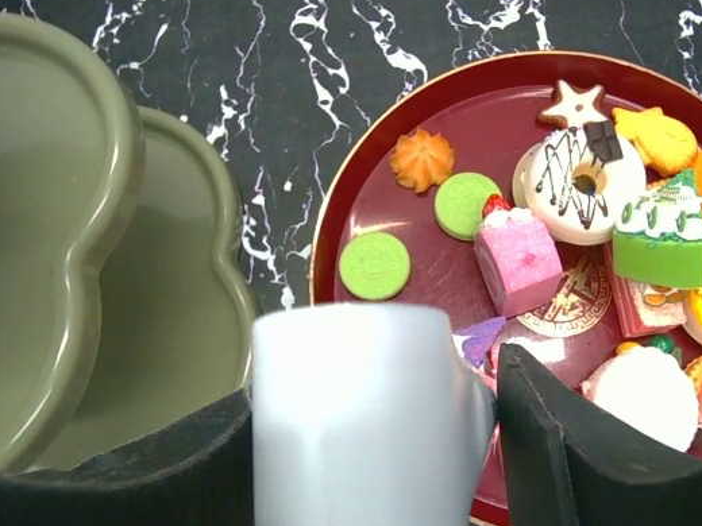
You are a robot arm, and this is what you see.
### To get the green cake at x=659, y=231 closer to the gripper, should someone slide it left or right in the camera image?
left

### Which way, right or left in the camera's view, would the green cake at x=659, y=231 move if kicked on the side turned toward the white mug at x=373, y=406?
right

### Seen from behind a backlit sign showing this photo, does the white mug at x=373, y=406 appear to the right or left of the pink cake at x=516, y=254?
right

### Suppose the wrist-camera picture is spun 180 degrees. Of the pink cake at x=516, y=254 or the white mug at x=373, y=406, which ends up closer to the image's bottom?
the pink cake

### Should a stitched panorama frame go on the right or left edge to reveal more space on the side of the gripper opposite the pink cake at x=516, y=254?
left

